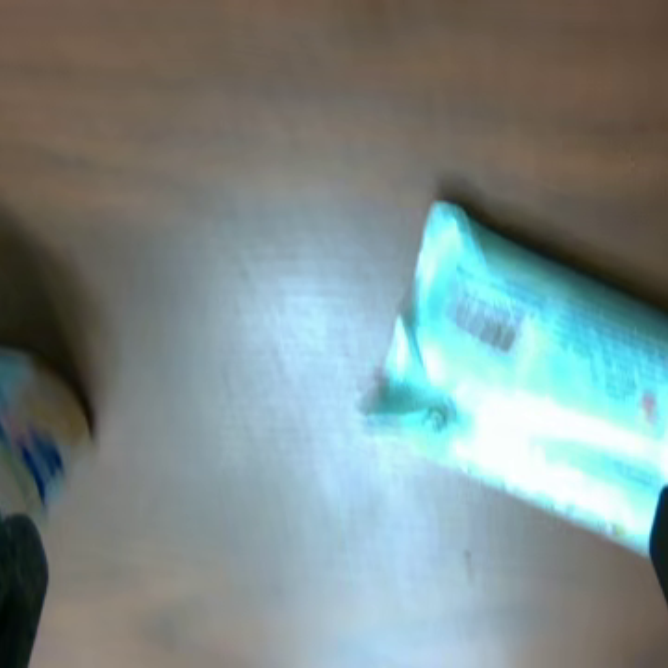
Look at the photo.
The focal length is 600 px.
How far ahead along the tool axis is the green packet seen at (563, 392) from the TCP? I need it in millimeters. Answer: 94
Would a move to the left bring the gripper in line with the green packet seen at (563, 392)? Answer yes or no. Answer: no
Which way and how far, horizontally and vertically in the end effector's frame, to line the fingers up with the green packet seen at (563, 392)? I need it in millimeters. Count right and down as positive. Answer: 73, 25
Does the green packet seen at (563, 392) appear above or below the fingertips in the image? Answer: above
